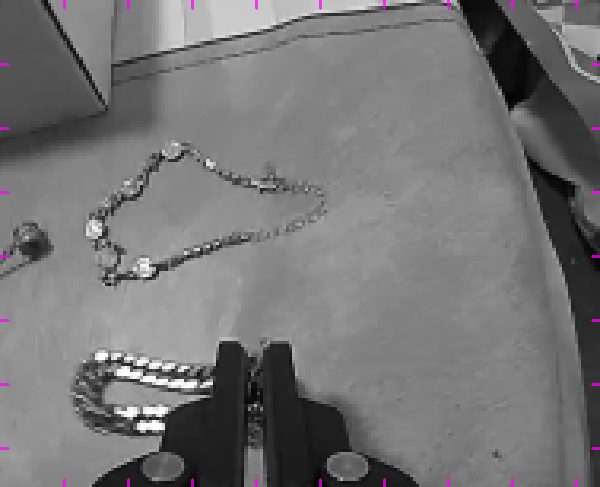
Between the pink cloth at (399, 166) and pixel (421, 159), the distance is 0.008 m.
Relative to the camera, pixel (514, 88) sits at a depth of 0.657 m.
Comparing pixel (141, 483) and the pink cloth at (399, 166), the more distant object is the pink cloth at (399, 166).
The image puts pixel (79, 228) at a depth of 0.185 m.
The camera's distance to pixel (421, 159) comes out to 0.185 m.
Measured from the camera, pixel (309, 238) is 0.177 m away.
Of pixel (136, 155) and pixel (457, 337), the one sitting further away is pixel (136, 155).
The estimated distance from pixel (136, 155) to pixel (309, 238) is 0.073 m.
